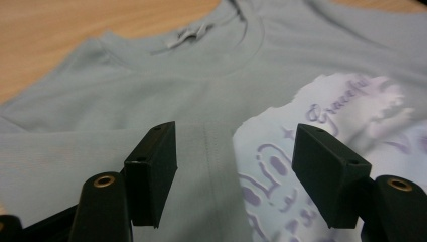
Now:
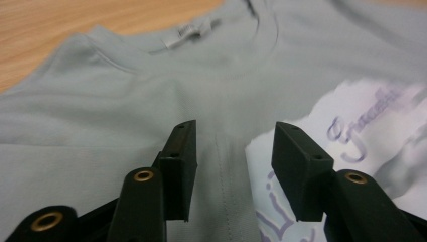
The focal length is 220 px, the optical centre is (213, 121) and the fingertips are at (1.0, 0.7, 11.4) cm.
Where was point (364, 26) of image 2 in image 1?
[338, 28]
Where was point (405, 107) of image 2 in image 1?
[371, 94]
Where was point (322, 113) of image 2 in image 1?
[302, 100]
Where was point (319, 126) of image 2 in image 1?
[299, 111]
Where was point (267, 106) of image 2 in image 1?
[254, 96]
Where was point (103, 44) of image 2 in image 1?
[112, 47]
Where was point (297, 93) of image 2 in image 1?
[280, 85]
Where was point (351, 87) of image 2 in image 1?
[327, 79]
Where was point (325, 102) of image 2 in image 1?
[304, 92]
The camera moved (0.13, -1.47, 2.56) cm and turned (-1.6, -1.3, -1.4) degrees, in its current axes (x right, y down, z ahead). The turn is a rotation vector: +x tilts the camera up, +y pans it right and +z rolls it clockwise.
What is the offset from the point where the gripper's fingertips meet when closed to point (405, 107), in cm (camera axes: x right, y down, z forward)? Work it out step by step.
Same point in image 1: (371, 94)
Lens distortion: small
Without the rotation = (371, 94) rotated by (1.6, 1.3, 1.4) degrees = (380, 91)
Parallax in x = 380 - 405 = -25 px
Pixels from centre = 380 - 213 = 167 px
Depth = (focal length · move right - pixels from centre · move ahead) / parallax = (220 · 0.13 - 167 · 2.56) / (-25) = (28.6 - 427.52) / (-25) = -398.92 / (-25) = 16.0 cm
Right of the camera ≈ 14.2 cm
Down from the camera ≈ -1.0 cm
Offset = (right, down, depth) - fingertips = (14.2, -1.0, 16.0) - (1.0, 0.7, 11.4) = (13.2, -1.7, 4.6) cm
Between the fingers? no
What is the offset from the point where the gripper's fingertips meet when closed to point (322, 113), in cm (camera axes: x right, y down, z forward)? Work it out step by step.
Same point in image 1: (302, 100)
Lens distortion: small
Without the rotation = (302, 100) rotated by (1.6, 1.3, 1.4) degrees = (309, 96)
Parallax in y = 96 - 113 = -17 px
Pixels from centre = 96 - 121 = -25 px
Depth = (focal length · move down - pixels from centre · move ahead) / parallax = (220 · (-1.47) - (-25) · 2.56) / (-17) = (-323.4 - (-64)) / (-17) = -259.4 / (-17) = 15.3 cm
Right of the camera = (x - centre x) · depth / focal length = (322 - 213) · 15.3 / 220 = 7.6 cm
Down from the camera = (y - centre y) · depth / focal length = (113 - 121) · 15.3 / 220 = -0.6 cm
Offset = (right, down, depth) - fingertips = (7.6, -0.6, 15.3) - (1.0, 0.7, 11.4) = (6.6, -1.3, 3.9) cm
Between the fingers? no
